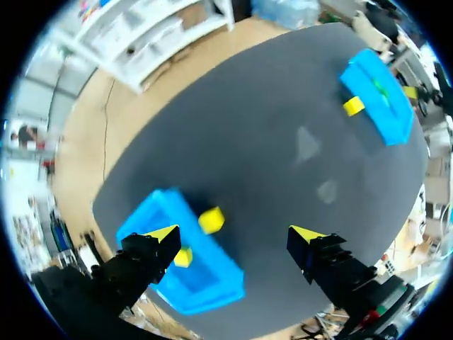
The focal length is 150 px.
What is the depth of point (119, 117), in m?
1.10
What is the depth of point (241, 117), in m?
0.27
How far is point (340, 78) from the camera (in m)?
0.24
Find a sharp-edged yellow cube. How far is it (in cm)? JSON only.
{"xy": [211, 221], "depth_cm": 24.2}
